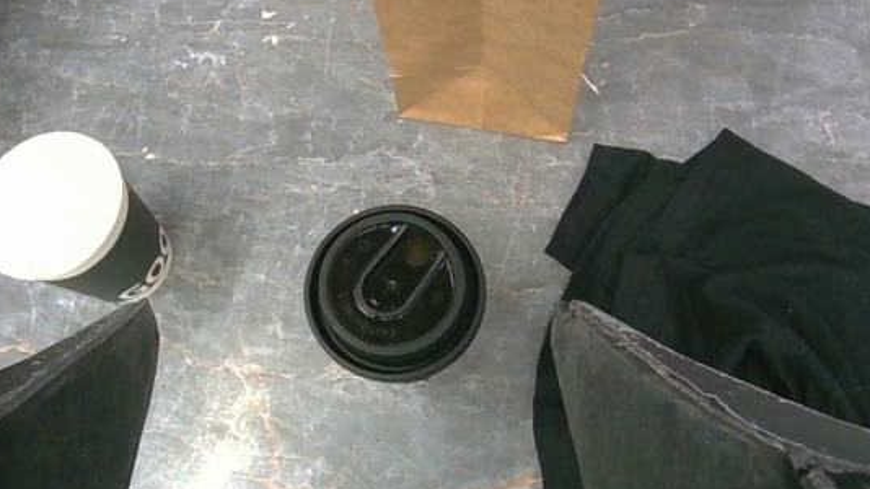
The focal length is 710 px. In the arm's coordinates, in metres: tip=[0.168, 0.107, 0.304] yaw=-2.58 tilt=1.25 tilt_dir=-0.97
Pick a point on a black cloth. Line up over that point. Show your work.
Black cloth: at (797, 284)
Going straight down, the gripper lands at: (426, 435)
Error right in the image ≈ 0.199 m
Error up in the image ≈ 0.066 m
Image right, in the arm's axes = (cos(yaw), sin(yaw)) = (cos(-2.58), sin(-2.58)) = (-0.846, -0.533)
Image up, in the arm's axes = (-sin(yaw), cos(yaw)) = (0.533, -0.846)
Move = error right · image right + error up · image up = 0.199 · (-0.846, -0.533) + 0.066 · (0.533, -0.846) = (-0.133, -0.162) m
Target = tip + move = (0.168, 0.107) + (-0.133, -0.162) = (0.035, -0.055) m
Distance to move = √((-0.133)² + (-0.162)²) = 0.210 m
Lined up before the move (within 0.02 m)? 0.210 ≥ 0.02, so no
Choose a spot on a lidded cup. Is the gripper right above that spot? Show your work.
Lidded cup: at (395, 292)
Going straight down, the gripper lands at: (426, 435)
Error right in the image ≈ -0.006 m
Error up in the image ≈ 0.056 m
Image right, in the arm's axes = (cos(yaw), sin(yaw)) = (cos(-2.58), sin(-2.58)) = (-0.846, -0.533)
Image up, in the arm's axes = (-sin(yaw), cos(yaw)) = (0.533, -0.846)
Move = error right · image right + error up · image up = -0.006 · (-0.846, -0.533) + 0.056 · (0.533, -0.846) = (0.035, -0.044) m
Target = tip + move = (0.168, 0.107) + (0.035, -0.044) = (0.203, 0.063) m
Distance to move = √(0.035² + (-0.044)²) = 0.056 m
Lined up (within 0.02 m)? 0.056 ≥ 0.02, so no
